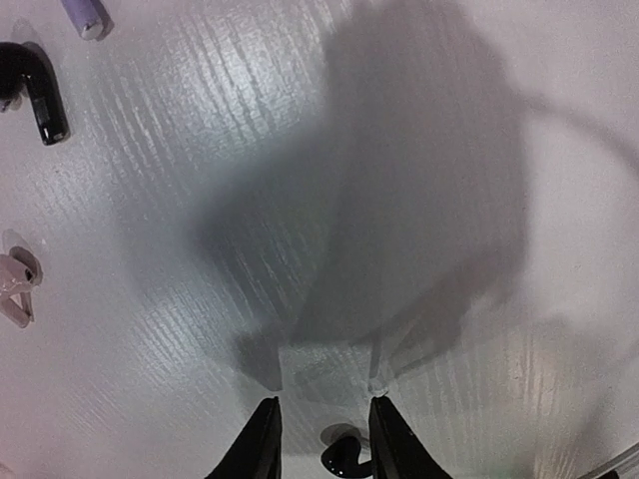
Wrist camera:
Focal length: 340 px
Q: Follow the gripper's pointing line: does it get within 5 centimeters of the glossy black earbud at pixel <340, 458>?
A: Yes
